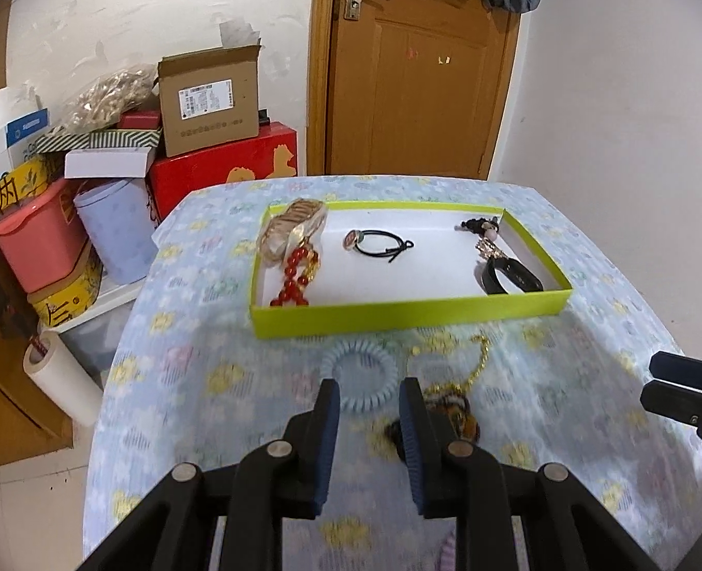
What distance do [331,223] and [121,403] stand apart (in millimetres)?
268

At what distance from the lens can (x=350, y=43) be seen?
0.768 m

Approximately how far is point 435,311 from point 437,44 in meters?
1.127

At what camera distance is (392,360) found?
0.217m

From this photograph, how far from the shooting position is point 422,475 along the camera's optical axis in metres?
0.070

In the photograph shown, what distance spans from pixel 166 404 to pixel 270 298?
0.396 ft

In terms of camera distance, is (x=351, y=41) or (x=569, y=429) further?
(x=351, y=41)

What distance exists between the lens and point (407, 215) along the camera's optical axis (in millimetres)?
349

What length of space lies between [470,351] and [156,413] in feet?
0.774

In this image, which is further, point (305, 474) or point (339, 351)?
point (339, 351)

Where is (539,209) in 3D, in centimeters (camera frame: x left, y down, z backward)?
(-30.9, -13.1, -45.0)

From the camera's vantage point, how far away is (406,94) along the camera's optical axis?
0.969m

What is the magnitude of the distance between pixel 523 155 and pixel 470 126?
0.323 metres

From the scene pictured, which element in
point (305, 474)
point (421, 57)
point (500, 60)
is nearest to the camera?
point (305, 474)

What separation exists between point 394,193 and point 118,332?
0.779 metres

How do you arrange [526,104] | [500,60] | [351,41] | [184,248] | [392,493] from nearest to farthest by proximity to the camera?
1. [392,493]
2. [184,248]
3. [351,41]
4. [500,60]
5. [526,104]

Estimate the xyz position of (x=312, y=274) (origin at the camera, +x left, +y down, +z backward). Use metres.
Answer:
(0.034, -0.010, -0.281)

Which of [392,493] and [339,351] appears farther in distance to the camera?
[339,351]

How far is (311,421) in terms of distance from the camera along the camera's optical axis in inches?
3.56

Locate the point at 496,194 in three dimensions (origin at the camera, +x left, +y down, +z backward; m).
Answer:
(-0.235, -0.152, -0.468)

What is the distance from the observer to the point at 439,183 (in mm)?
476

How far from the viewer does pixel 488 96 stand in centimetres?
112.4

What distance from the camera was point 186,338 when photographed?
0.745 feet
